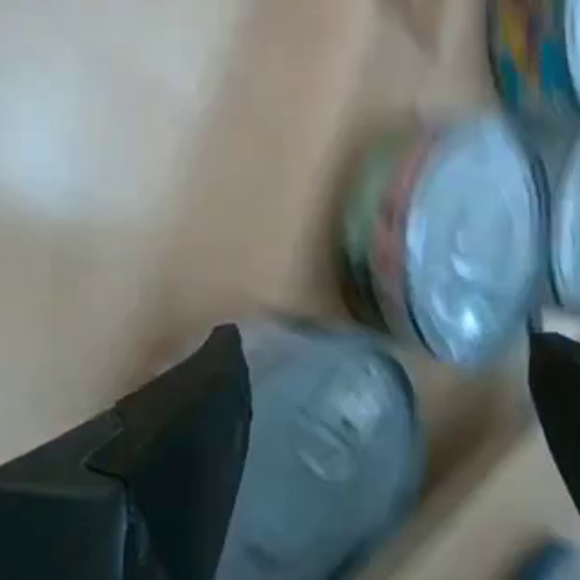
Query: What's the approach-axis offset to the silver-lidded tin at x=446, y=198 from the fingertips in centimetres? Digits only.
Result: 7.8
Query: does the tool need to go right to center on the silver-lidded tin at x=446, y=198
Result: yes
